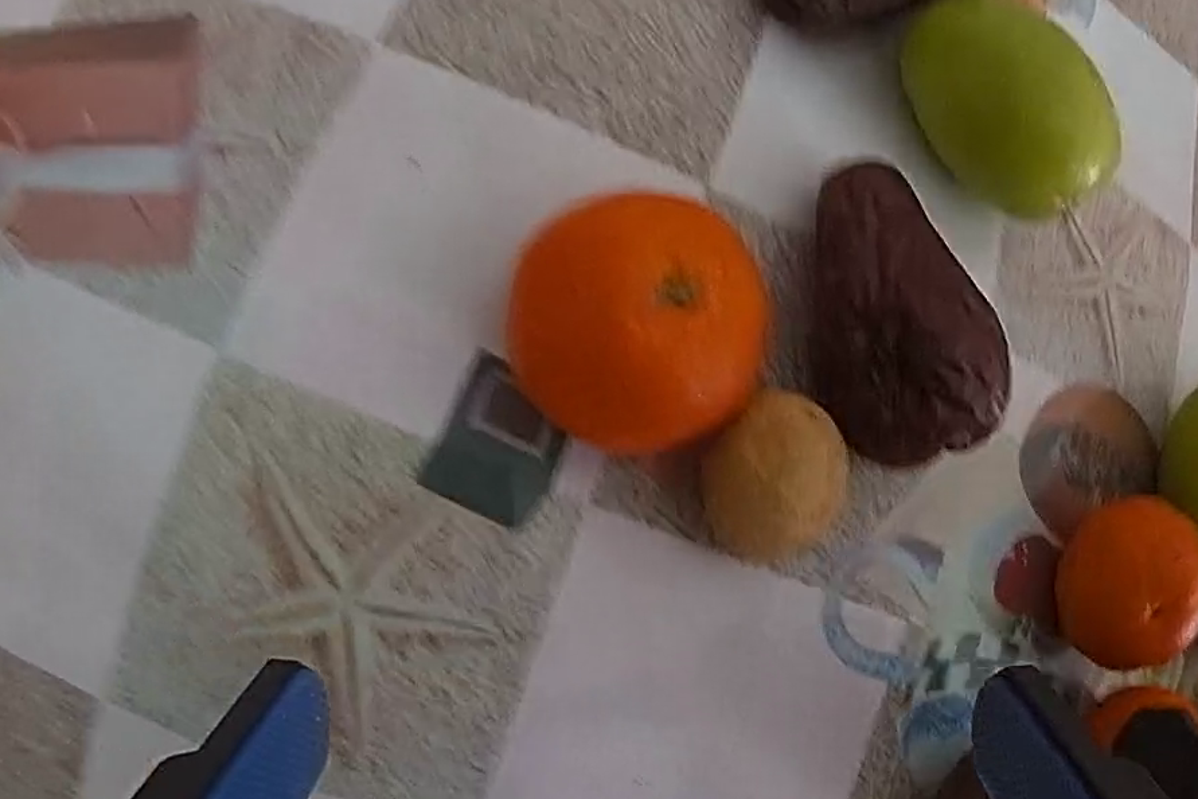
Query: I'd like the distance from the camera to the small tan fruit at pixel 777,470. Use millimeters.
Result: 123 mm
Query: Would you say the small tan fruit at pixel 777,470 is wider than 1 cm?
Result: Yes
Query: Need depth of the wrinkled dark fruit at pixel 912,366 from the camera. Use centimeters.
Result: 12.6 cm
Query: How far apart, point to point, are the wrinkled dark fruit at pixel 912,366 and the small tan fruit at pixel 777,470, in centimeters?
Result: 2.8 cm
